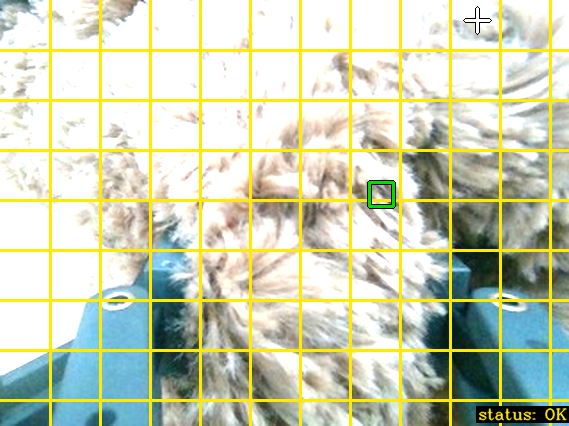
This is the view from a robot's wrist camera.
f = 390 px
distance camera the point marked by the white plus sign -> 7.5 cm
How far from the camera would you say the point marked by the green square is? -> 7.5 cm
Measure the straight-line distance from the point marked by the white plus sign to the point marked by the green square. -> 3.7 cm
